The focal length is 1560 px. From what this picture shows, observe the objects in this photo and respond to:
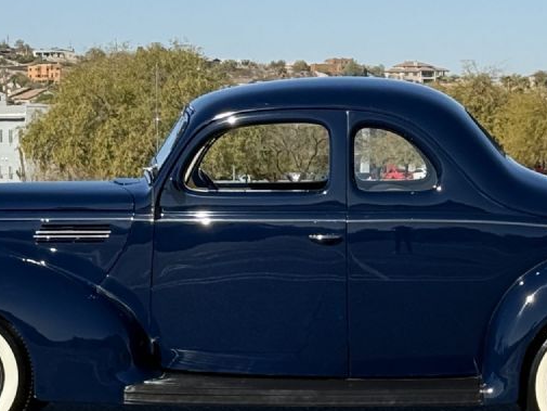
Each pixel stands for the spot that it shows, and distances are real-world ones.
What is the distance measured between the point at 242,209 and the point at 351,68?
20898mm

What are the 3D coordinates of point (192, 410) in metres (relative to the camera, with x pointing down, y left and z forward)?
(1.25, 0.50, 9.52)

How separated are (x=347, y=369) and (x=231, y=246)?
2.85 feet

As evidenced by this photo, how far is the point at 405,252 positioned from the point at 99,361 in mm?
1661

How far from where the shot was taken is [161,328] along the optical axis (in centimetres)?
811

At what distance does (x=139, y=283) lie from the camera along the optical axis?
811cm

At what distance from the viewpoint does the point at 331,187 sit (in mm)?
8088

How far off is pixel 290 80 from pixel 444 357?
1800 millimetres

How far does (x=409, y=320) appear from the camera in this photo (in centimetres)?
798

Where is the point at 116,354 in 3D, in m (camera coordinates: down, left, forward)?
(0.76, 0.80, 7.97)

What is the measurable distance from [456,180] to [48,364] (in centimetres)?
230

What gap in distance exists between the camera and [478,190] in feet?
26.3

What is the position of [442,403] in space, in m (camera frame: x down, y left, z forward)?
(0.99, -0.85, 7.78)

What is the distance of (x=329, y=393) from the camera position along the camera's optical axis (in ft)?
25.8

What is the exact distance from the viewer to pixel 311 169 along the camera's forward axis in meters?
8.33

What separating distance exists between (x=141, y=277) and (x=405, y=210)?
4.62ft

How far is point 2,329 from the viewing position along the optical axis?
8.07 m

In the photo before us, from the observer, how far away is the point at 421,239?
26.1 feet
